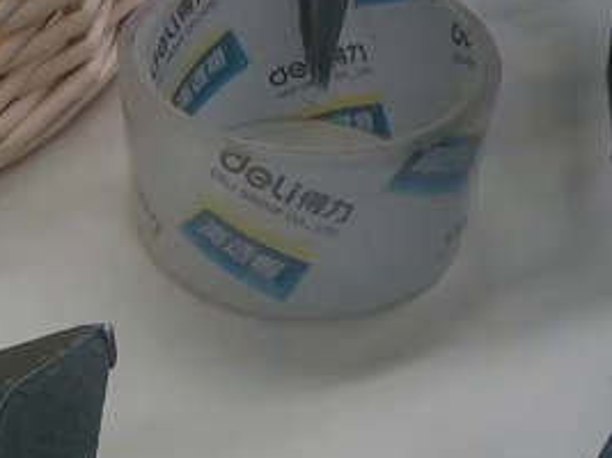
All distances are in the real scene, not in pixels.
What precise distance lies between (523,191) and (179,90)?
0.303 feet

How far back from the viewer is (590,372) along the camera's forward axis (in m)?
0.196

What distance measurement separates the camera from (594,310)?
21.0 centimetres

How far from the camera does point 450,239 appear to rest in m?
0.209

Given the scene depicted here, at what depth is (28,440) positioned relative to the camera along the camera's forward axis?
2.96 inches

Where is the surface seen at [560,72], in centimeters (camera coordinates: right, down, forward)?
(7.7, -4.7, 27.5)

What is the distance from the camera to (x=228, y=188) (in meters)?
0.185

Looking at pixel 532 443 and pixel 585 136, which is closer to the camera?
pixel 532 443

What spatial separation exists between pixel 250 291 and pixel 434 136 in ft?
0.174

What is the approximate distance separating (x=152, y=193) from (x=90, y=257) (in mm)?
25

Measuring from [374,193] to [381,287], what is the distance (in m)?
0.027

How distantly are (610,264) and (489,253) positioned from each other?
0.030m

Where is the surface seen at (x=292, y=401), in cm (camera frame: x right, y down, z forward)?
(-0.3, 3.6, 18.5)

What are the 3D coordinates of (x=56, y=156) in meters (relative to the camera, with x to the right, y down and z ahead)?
(-0.065, -0.018, 0.238)

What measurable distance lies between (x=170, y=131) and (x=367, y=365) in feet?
0.211

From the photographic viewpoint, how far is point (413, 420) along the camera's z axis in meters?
0.184

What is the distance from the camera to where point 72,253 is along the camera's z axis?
0.696 ft

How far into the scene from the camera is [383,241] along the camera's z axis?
193 millimetres

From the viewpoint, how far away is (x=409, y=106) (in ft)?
0.786
